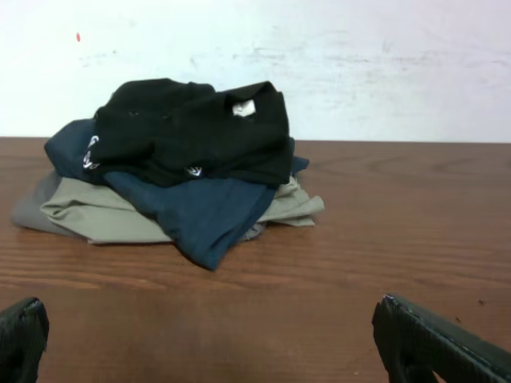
does the tool need to go right to center on the small white care label at (244, 107)
Yes.
camera to the small white care label at (244, 107) distance pls
0.425 m.
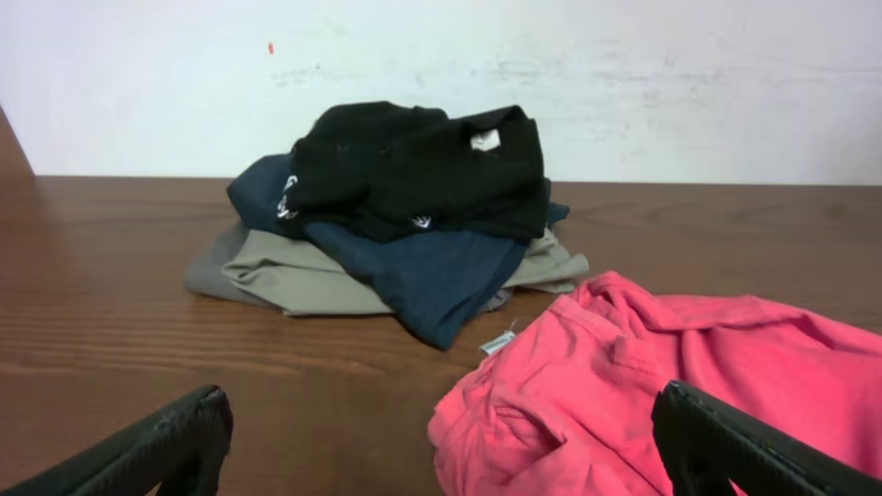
does the tool need to go right to center on the red cloth at (779, 358)
Yes.
camera to the small white tag at (485, 142) distance pls
0.422 m.
